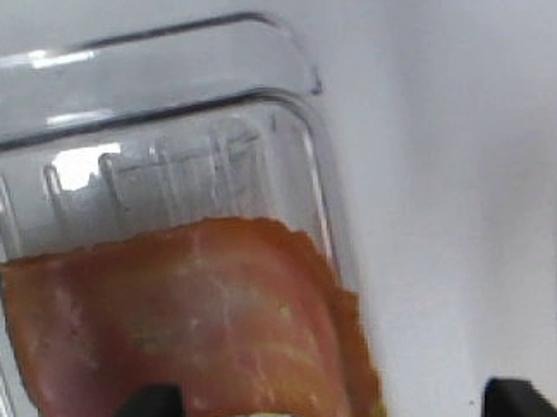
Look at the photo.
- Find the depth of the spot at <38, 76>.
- 6.6 in
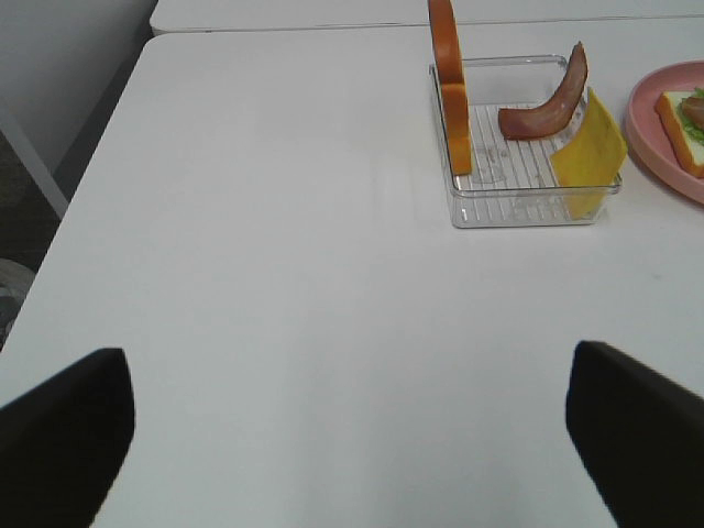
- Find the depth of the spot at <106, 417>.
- 4.2 in
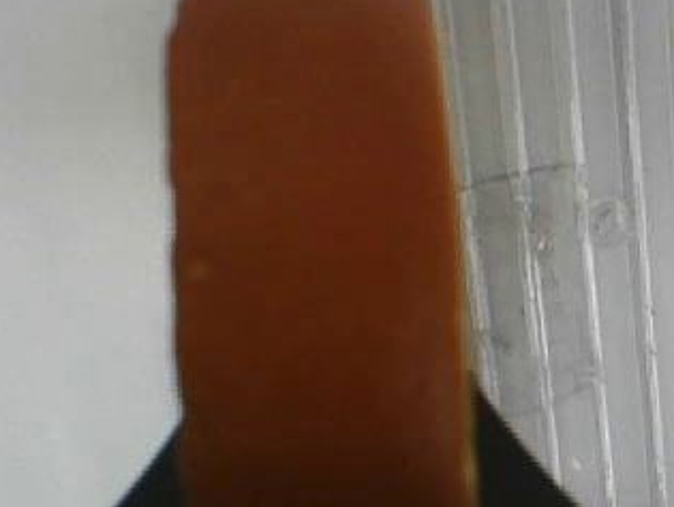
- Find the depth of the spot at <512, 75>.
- 7.9 in
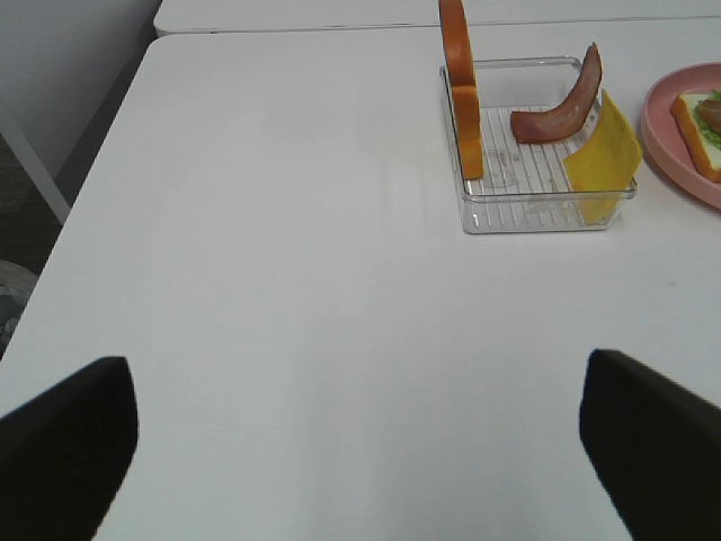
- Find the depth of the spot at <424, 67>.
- 25.0 in
